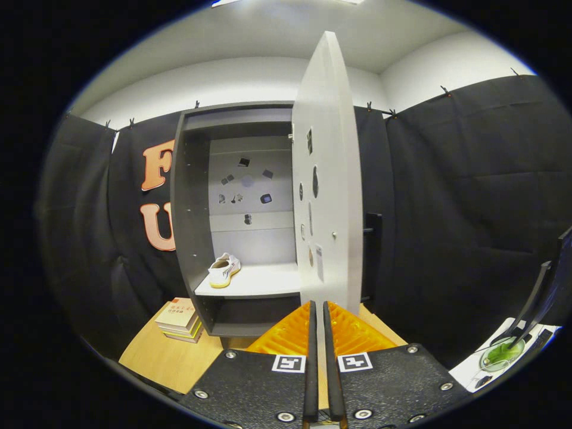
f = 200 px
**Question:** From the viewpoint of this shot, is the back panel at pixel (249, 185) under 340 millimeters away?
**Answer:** No.

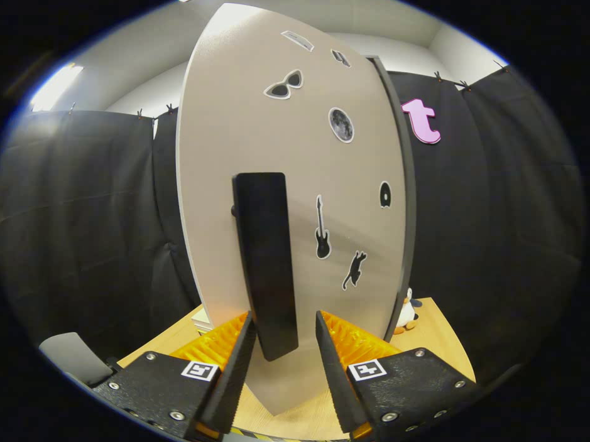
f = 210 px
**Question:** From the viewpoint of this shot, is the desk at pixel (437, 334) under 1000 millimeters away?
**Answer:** Yes.

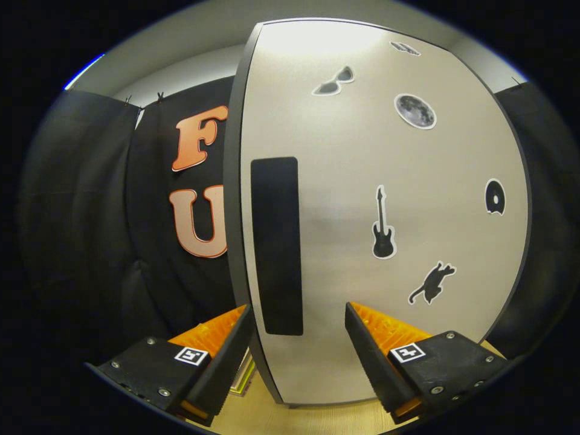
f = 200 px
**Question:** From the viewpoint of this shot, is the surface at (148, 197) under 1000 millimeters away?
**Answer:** Yes.

